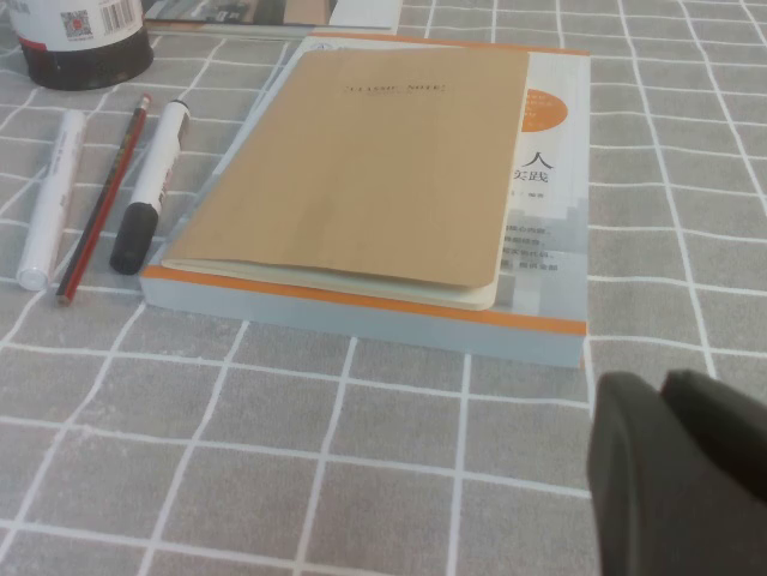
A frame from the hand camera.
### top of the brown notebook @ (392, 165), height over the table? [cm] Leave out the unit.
3.0

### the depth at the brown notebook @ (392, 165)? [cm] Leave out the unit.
35.2

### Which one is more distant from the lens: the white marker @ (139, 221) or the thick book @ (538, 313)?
white marker

